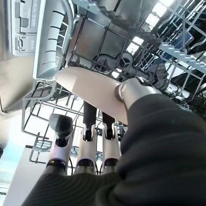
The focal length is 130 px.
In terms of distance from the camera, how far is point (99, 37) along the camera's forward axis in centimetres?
21.2

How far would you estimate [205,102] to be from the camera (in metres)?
0.308

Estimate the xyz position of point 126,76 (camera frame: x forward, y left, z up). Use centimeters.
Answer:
(24.2, -4.3, 4.9)

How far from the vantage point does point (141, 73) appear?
0.258 metres

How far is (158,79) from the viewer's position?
0.871ft

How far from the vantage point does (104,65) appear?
22.9cm

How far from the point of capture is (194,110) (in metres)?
0.303

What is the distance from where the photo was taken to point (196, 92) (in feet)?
0.983

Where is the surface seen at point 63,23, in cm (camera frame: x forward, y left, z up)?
(20.5, 6.1, 12.4)

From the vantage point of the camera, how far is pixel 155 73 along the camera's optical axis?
0.263 meters

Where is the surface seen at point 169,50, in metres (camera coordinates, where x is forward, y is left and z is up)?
(0.184, -0.090, 0.070)

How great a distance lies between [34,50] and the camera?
22.9 centimetres
